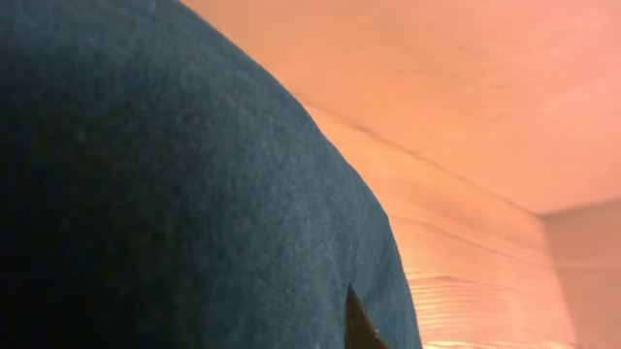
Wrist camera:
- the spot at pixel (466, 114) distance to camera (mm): 560
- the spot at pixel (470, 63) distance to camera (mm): 450
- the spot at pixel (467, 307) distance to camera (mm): 630
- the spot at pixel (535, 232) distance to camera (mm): 973
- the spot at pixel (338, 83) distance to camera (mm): 504
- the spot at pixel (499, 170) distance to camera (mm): 755
